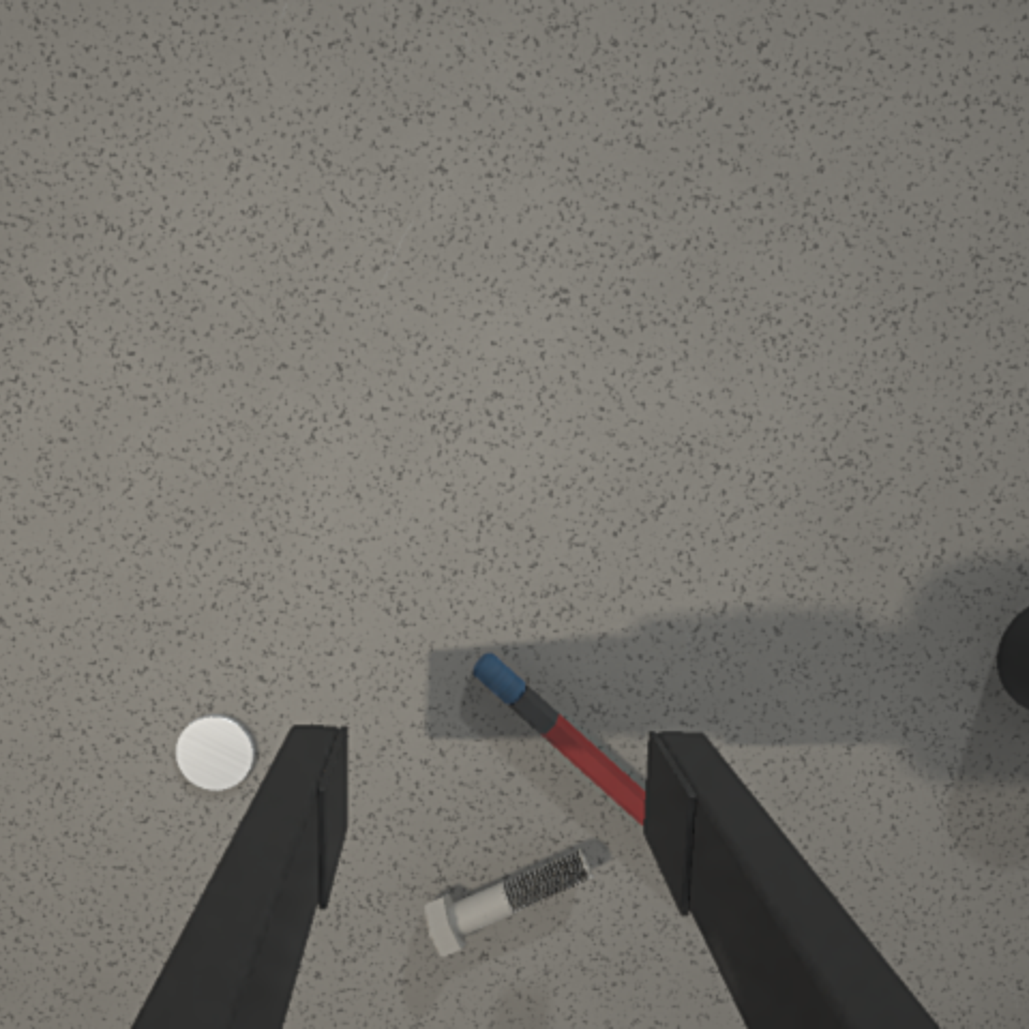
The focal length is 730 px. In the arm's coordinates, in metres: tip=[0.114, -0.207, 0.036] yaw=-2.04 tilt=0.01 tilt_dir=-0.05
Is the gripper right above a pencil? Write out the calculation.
Pencil: at (560, 734)
Spot straight below the gripper: (488, 705)
Error right in the image: about 0.017 m
Error up in the image: about -0.005 m
Image right, in the arm's axes = (cos(yaw), sin(yaw)) = (cos(-2.04), sin(-2.04)) = (-0.452, -0.892)
Image up, in the arm's axes = (-sin(yaw), cos(yaw)) = (0.892, -0.452)
Move = error right * image right + error up * image up = 0.017 * (-0.452, -0.892) + (-0.005) * (0.892, -0.452) = (-0.012, -0.013) m
Goal = tip + move = (0.114, -0.207) + (-0.012, -0.013) = (0.102, -0.220) m
Length of the move = sqrt((-0.012)^2 + (-0.013)^2) = 0.018 m
Lined up (within 0.02 m)? 0.018 < 0.02, so yes
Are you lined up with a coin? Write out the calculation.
Coin: at (215, 751)
Spot straight below the gripper: (488, 705)
Error right in the image: about -0.071 m
Error up in the image: about -0.012 m
Image right, in the arm's axes = (cos(yaw), sin(yaw)) = (cos(-2.04), sin(-2.04)) = (-0.452, -0.892)
Image up, in the arm's axes = (-sin(yaw), cos(yaw)) = (0.892, -0.452)
Move = error right * image right + error up * image up = -0.071 * (-0.452, -0.892) + (-0.012) * (0.892, -0.452) = (0.021, 0.069) m
Goal = tip + move = (0.114, -0.207) + (0.021, 0.069) = (0.135, -0.138) m
Length of the move = sqrt(0.021^2 + 0.069^2) = 0.072 m
Lined up (within 0.02 m)? 0.072 >= 0.02, so no
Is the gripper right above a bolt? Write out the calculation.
Bolt: at (500, 901)
Spot straight below the gripper: (488, 705)
Error right in the image: about 0.003 m
Error up in the image: about -0.048 m
Image right, in the arm's axes = (cos(yaw), sin(yaw)) = (cos(-2.04), sin(-2.04)) = (-0.452, -0.892)
Image up, in the arm's axes = (-sin(yaw), cos(yaw)) = (0.892, -0.452)
Move = error right * image right + error up * image up = 0.003 * (-0.452, -0.892) + (-0.048) * (0.892, -0.452) = (-0.044, 0.019) m
Goal = tip + move = (0.114, -0.207) + (-0.044, 0.019) = (0.070, -0.188) m
Length of the move = sqrt((-0.044)^2 + 0.019^2) = 0.048 m
Lined up (within 0.02 m)? 0.048 >= 0.02, so no
